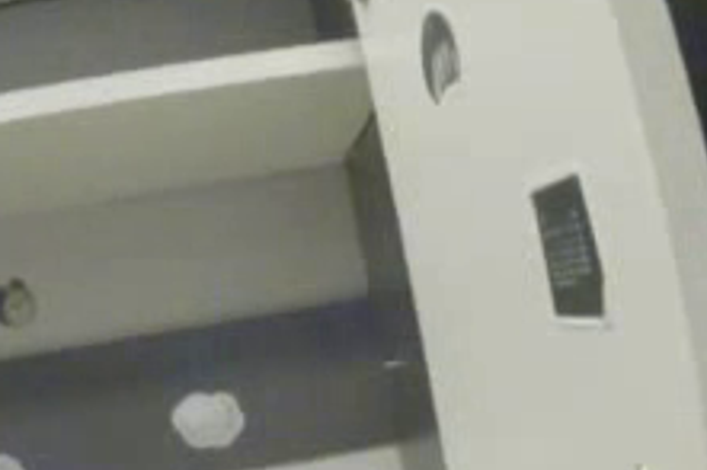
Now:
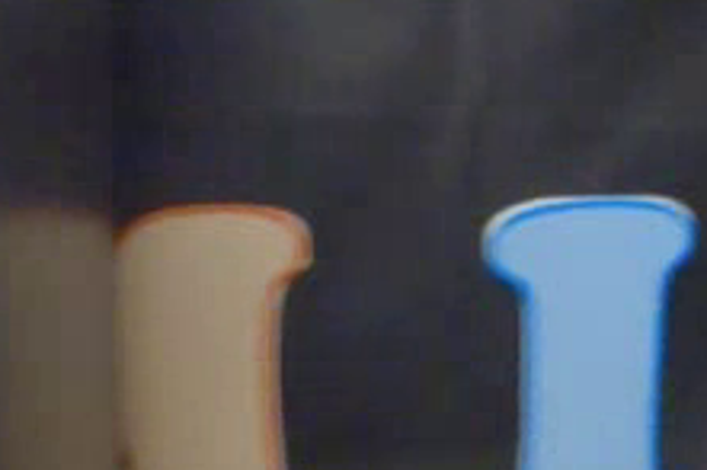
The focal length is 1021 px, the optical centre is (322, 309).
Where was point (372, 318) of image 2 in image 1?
hidden
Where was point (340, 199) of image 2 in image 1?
hidden
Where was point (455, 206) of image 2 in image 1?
hidden
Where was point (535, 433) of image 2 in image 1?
out of view
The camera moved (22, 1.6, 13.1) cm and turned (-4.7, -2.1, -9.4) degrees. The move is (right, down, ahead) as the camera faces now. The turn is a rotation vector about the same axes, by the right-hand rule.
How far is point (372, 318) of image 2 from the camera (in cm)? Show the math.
Match in image 1: hidden, so can't triangulate
Depth by eye ≈ 70.5 cm
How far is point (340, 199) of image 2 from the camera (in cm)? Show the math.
Match in image 1: hidden, so can't triangulate
Depth by eye ≈ 69.3 cm
